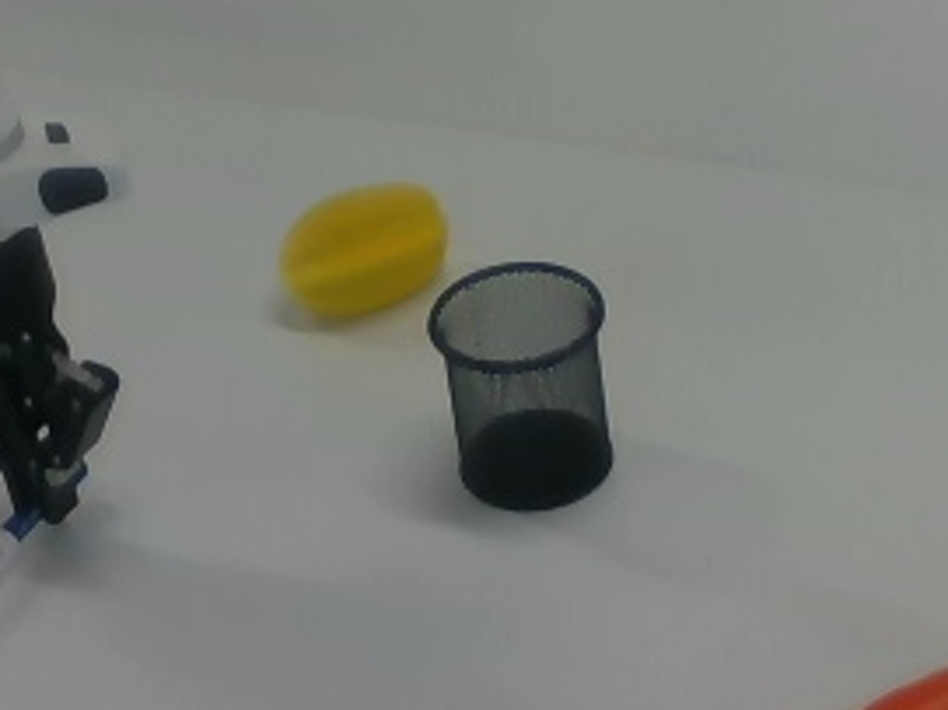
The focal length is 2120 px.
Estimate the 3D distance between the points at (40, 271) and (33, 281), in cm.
0.8
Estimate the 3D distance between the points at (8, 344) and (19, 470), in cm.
9.7
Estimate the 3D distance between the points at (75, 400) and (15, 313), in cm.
5.3
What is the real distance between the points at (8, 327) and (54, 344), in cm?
3.3
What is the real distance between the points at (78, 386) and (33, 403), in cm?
3.3
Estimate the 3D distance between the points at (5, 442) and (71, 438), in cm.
6.2
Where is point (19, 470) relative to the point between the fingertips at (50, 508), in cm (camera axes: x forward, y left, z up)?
-1.3, 1.4, 2.2
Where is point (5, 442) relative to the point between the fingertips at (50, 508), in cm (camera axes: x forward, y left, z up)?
-2.1, 2.0, 3.8
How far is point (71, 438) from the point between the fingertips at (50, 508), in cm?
8.2
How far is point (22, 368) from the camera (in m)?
1.060
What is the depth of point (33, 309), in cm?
104.6
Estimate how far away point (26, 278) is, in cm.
103.8
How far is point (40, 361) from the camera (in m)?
1.053
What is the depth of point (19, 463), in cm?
112.1
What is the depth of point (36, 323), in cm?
104.9
